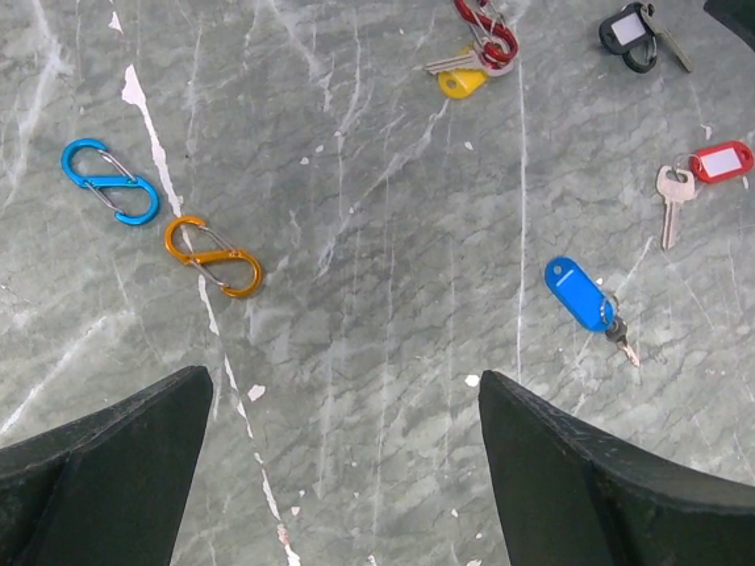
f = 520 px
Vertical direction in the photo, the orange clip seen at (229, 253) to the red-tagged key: up.
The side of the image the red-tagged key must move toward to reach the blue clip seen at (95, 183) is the left.
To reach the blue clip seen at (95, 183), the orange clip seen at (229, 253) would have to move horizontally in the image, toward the left.
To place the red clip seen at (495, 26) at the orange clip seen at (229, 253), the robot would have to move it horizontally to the left in the image.
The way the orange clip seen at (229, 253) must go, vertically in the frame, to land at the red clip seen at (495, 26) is up.
